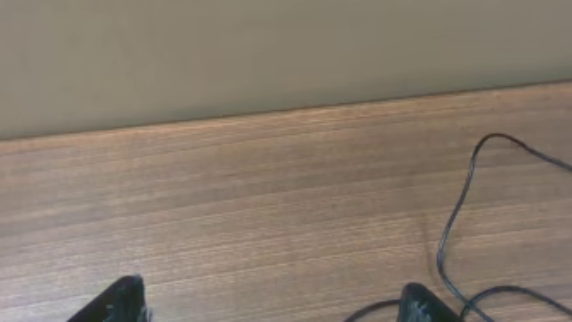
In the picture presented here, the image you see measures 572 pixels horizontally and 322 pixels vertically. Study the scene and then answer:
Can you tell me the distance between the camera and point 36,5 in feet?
1.523

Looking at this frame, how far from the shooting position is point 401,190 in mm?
541

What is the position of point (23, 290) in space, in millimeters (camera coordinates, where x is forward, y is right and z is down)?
(501, -234, 115)

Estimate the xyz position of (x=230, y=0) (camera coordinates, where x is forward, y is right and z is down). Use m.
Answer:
(0.484, -0.050, -0.143)

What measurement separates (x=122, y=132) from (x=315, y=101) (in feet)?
0.696

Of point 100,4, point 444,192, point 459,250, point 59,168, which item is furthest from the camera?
point 59,168

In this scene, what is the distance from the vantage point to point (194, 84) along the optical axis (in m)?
0.568

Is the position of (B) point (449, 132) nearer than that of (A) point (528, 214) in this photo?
No

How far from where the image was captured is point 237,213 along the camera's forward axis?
21.08 inches

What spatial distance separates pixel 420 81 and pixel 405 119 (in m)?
0.048

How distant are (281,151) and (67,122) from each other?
23.4 cm

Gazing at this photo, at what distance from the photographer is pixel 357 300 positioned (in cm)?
48.4

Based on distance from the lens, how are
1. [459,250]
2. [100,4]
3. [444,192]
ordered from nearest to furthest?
[100,4], [459,250], [444,192]

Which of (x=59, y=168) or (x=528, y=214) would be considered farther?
(x=59, y=168)

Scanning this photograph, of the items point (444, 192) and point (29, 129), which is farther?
point (29, 129)

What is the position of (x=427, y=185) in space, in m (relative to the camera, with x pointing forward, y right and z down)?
(0.543, 0.136, 0.023)

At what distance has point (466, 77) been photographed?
60.3 cm

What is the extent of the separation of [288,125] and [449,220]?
0.625 feet

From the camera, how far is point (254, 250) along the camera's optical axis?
513 millimetres

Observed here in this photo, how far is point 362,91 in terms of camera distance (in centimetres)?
60.5

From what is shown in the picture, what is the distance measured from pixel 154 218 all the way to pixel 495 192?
12.82 inches

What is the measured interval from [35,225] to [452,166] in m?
0.411

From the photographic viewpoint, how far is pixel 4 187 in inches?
22.19
